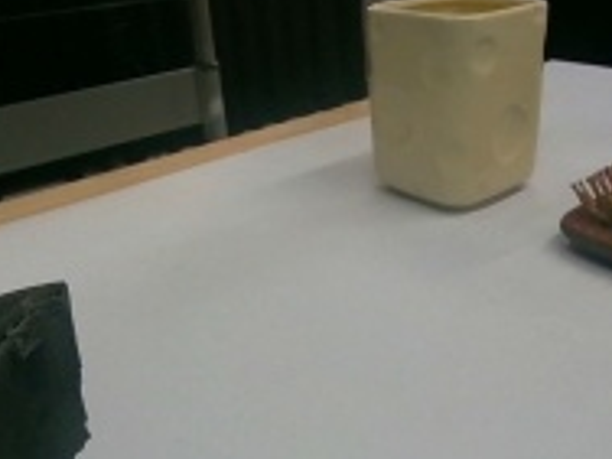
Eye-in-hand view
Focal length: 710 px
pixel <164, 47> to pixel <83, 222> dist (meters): 1.755
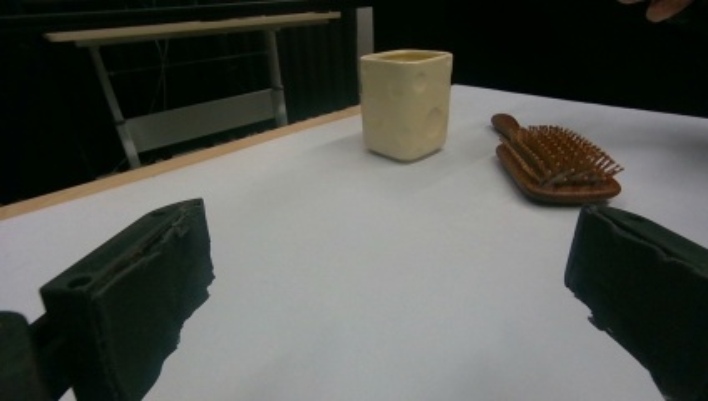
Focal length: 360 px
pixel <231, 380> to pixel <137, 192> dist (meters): 0.271
